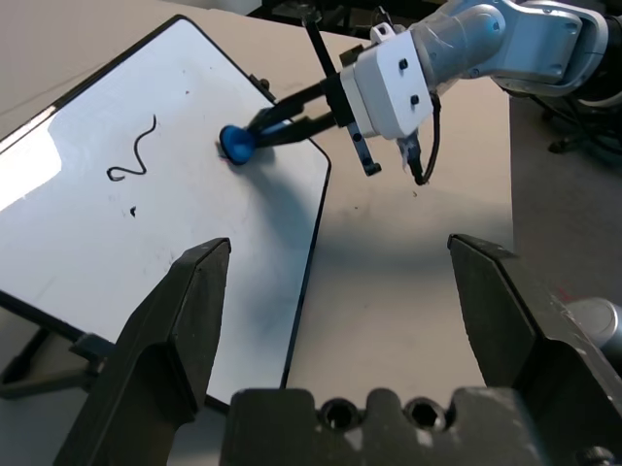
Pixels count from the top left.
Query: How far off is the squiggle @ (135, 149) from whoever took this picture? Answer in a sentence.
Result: Its depth is about 0.11 meters.
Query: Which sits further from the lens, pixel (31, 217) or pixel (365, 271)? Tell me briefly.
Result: Pixel (365, 271), I'd say.
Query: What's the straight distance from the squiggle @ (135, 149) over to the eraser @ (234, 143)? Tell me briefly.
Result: Close to 0.04 meters.
